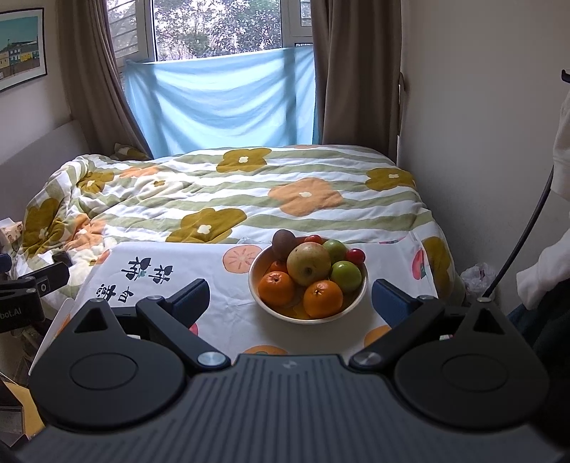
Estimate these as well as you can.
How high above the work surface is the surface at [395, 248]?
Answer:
The surface at [395, 248] is 0.0 centimeters above the work surface.
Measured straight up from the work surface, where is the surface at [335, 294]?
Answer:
Measured up from the work surface, the surface at [335, 294] is at 5.3 centimeters.
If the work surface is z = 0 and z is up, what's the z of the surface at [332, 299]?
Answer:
The surface at [332, 299] is 5.1 centimeters above the work surface.
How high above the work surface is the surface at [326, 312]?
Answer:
Relative to the work surface, the height of the surface at [326, 312] is 3.8 centimeters.
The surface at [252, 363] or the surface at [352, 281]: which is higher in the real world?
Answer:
The one that's higher is the surface at [252, 363].
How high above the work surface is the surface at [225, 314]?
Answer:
Relative to the work surface, the height of the surface at [225, 314] is 0.0 centimeters.
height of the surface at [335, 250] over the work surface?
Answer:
Measured up from the work surface, the surface at [335, 250] is at 5.0 centimeters.
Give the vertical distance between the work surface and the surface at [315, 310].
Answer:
The surface at [315, 310] is 3.9 centimeters above the work surface.
